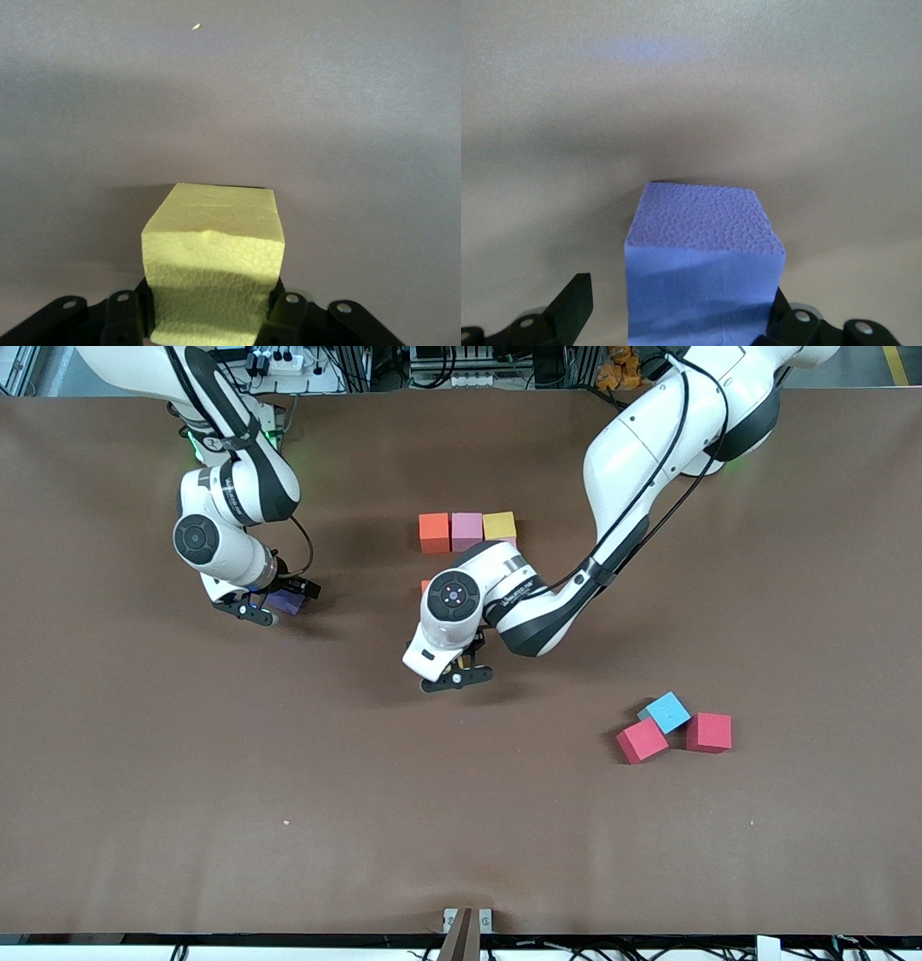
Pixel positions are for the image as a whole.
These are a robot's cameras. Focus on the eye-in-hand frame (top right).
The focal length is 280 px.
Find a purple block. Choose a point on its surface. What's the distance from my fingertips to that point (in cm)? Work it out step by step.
Where the fingertips would meet: at (674, 275), depth ≈ 16.4 cm
Purple block: at (706, 223), depth ≈ 11.8 cm
Ahead = object depth - fingertip depth = 11.8 - 16.4 = -4.6 cm
Right of the fingertips ≈ 1.6 cm
Down from the fingertips ≈ -3.9 cm
Total distance = √(ahead² + right² + down²) = √((-4.6)² + 1.6² + (-3.9)²) = 6.2 cm
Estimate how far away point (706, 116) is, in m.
0.14
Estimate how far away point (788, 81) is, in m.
0.13
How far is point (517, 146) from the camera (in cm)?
14.2
